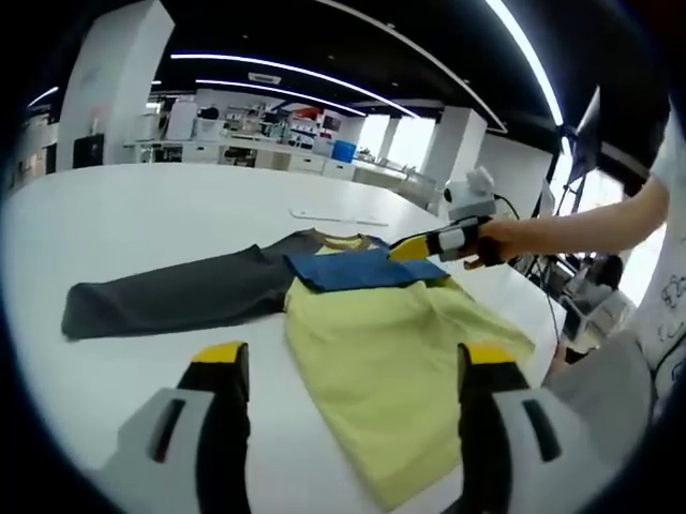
Which lies at a shorter distance from the camera: the spot at pixel (264, 396) or the spot at pixel (208, 154)?
=> the spot at pixel (264, 396)
From the camera, how far is the spot at pixel (183, 331)? Report lengths in cm.
=> about 17.6cm
What's the distance from my viewpoint to the spot at pixel (446, 239)? Report lengths in cm.
=> about 27.7cm
